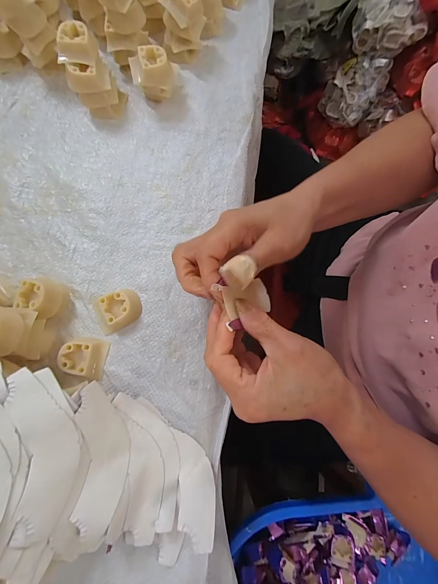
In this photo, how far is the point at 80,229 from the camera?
0.298m

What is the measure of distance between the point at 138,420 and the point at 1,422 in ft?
0.322

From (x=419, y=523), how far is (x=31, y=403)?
30.3cm

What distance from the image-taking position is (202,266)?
194mm

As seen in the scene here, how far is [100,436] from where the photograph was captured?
211mm

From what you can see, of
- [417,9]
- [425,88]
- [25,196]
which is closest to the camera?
[425,88]

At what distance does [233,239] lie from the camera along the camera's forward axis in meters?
0.194

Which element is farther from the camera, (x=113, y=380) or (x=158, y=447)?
(x=113, y=380)

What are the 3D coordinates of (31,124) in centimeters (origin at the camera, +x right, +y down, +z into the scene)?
(-23.4, -20.8, 33.0)

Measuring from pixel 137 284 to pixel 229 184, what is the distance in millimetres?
153

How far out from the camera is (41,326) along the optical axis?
26.7 centimetres

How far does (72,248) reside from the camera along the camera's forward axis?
29.2 cm

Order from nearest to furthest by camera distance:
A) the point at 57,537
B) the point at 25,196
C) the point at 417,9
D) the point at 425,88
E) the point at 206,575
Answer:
the point at 57,537 → the point at 206,575 → the point at 425,88 → the point at 25,196 → the point at 417,9

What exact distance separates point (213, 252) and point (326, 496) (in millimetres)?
606

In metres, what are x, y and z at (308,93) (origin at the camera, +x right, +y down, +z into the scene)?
(0.364, -0.809, 1.107)

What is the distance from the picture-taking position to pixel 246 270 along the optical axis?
19.1 centimetres

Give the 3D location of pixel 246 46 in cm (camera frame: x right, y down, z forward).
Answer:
(3.5, -31.5, 34.7)

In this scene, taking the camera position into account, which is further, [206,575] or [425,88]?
[425,88]

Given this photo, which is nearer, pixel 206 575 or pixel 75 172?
pixel 206 575

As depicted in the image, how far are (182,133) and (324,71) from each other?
106.4 cm

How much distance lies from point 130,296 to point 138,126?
8.39 inches

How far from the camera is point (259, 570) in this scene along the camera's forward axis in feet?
1.141

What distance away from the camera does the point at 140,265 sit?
29.0 cm
